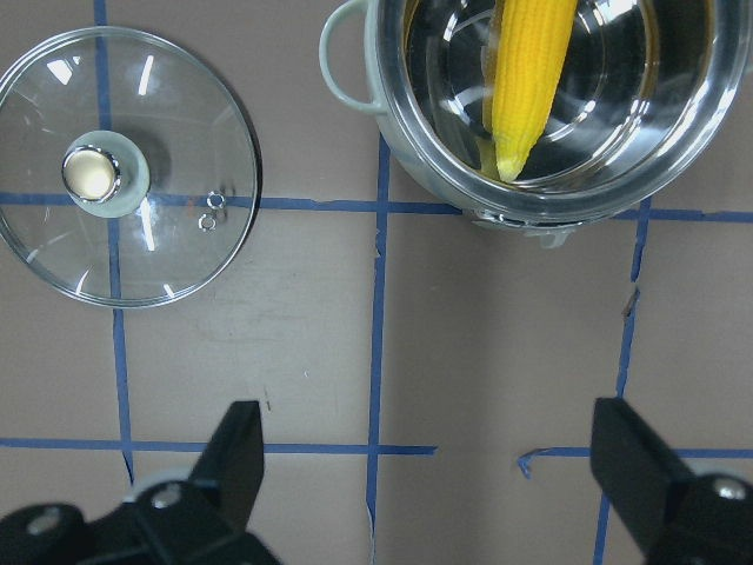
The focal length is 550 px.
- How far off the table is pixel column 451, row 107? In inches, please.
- 1.2 in
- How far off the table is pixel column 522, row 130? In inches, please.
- 3.3 in
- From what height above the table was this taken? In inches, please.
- 19.4 in
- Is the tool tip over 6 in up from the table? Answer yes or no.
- yes
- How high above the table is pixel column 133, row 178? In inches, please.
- 1.7 in
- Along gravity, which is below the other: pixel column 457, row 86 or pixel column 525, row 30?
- pixel column 457, row 86
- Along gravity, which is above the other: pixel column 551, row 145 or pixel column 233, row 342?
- pixel column 551, row 145
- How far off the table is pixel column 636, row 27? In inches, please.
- 2.2 in
